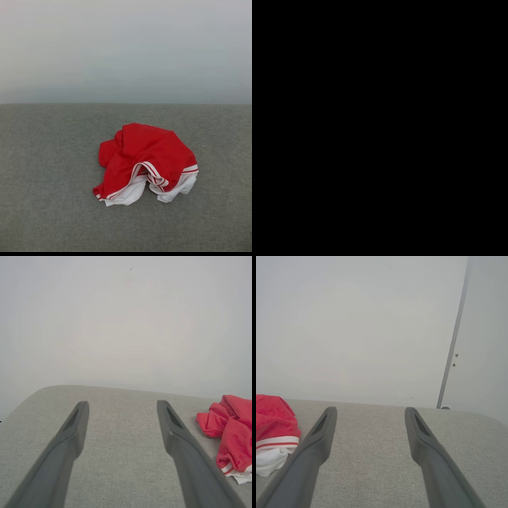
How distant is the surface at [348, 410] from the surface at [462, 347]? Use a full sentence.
Between the surface at [462, 347] and the surface at [348, 410], the distance is 49.3 centimetres.
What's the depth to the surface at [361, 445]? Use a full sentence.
Looking through the camera, the surface at [361, 445] is about 30.5 centimetres away.
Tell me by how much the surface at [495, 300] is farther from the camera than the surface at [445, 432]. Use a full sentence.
In this image, the surface at [495, 300] is behind the surface at [445, 432] by roughly 24.2 centimetres.
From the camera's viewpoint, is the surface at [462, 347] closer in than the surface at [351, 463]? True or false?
false
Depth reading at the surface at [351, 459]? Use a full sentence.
The distance between the lens and the surface at [351, 459] is 27.2 centimetres.
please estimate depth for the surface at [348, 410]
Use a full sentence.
Looking through the camera, the surface at [348, 410] is about 43.6 centimetres away.
